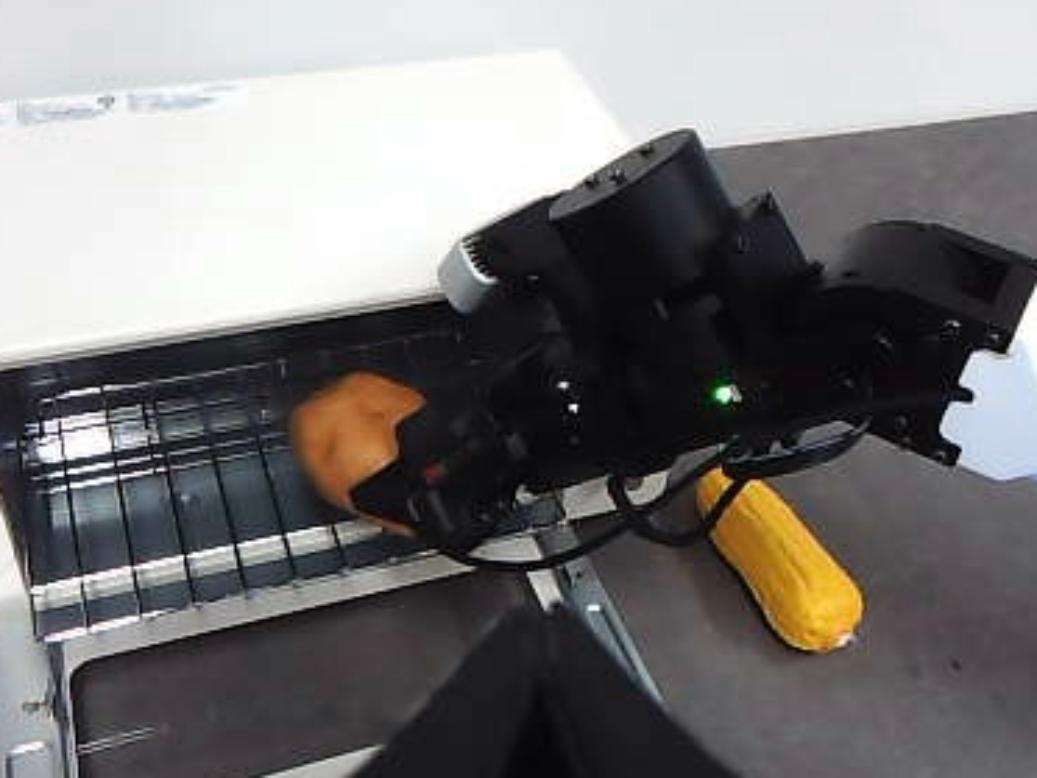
[request] I need the width of the yellow corn-like cob at (804,589). Report lengths in centimetres. Round it.
[reply] 4 centimeters.
[request] how long is the yellow corn-like cob at (804,589)
Report lengths in centimetres. Round it.
[reply] 9 centimeters.
[request] So how far away from us is the yellow corn-like cob at (804,589) in this picture in centimetres? Round it.
[reply] 65 centimeters.
